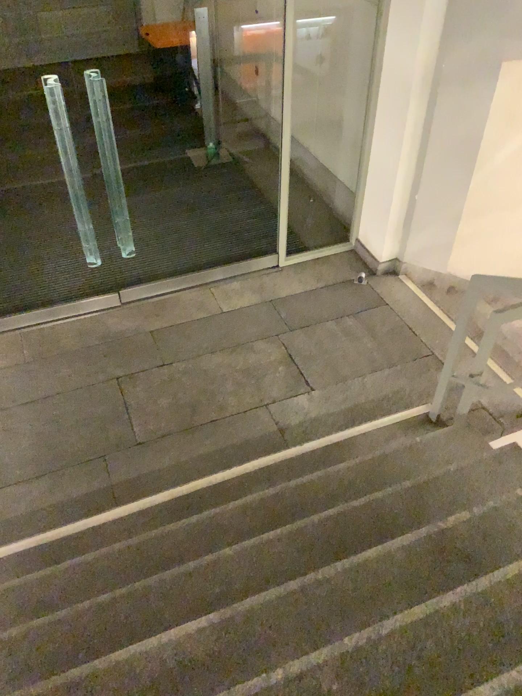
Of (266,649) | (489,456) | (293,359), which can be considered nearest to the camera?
(266,649)

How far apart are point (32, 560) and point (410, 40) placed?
11.2 ft

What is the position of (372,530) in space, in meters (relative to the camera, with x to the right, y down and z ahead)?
(0.44, 0.75, 2.27)

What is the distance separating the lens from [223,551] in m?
2.31

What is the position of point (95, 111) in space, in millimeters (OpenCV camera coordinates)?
(-947, -1317, 3312)

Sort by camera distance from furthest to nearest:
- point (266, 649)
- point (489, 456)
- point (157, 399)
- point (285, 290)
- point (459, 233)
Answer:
1. point (459, 233)
2. point (285, 290)
3. point (157, 399)
4. point (489, 456)
5. point (266, 649)

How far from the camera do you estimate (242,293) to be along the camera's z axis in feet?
14.0

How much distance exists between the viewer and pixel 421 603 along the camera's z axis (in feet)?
6.01

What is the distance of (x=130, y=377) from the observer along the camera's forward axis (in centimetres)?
361

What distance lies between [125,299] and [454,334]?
7.77ft

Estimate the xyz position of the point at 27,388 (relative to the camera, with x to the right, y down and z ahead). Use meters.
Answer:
(-1.42, 0.29, 3.53)

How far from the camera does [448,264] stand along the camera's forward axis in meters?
4.67

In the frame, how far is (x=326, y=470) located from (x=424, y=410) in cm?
76

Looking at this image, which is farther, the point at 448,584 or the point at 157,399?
the point at 157,399

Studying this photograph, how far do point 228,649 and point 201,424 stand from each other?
1627 mm

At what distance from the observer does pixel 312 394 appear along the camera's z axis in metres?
3.50

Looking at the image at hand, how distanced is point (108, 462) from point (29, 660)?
4.33 ft

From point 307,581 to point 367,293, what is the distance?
2616 millimetres

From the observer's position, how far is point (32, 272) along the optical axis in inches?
174

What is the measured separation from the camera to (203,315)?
4062 mm

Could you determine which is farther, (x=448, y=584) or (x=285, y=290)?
(x=285, y=290)

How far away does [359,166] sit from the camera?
173 inches

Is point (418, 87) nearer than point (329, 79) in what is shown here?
Yes
